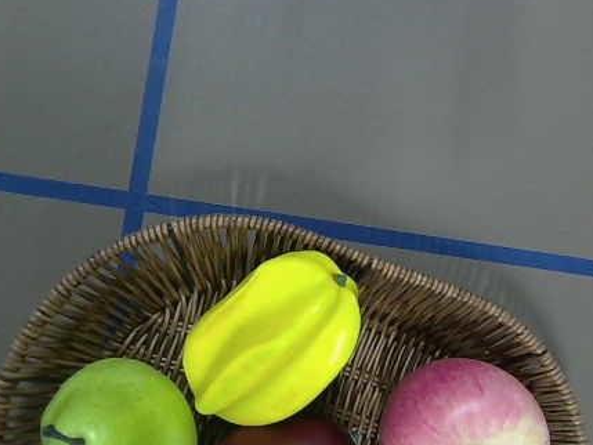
1. Find the distance between the basket at (x=248, y=234) and the camera. Use a full sentence.
The camera sees the basket at (x=248, y=234) at a depth of 33 cm.
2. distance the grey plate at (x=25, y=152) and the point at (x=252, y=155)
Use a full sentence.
This image doesn't seem to have a grey plate in it.
3. Can the camera see the pink apple right now?
Yes.
4. Where in the image can you see a yellow star fruit?
(x=271, y=335)
